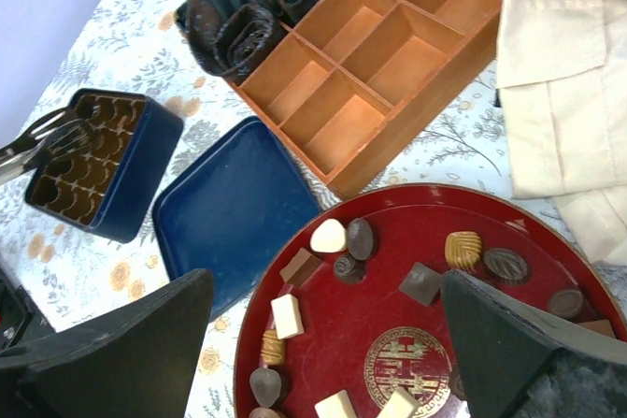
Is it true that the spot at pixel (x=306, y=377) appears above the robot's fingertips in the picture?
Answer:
no
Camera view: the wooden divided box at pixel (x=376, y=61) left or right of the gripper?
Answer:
right
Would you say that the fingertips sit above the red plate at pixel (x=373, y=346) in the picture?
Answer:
yes
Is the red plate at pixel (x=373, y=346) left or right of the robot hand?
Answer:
right
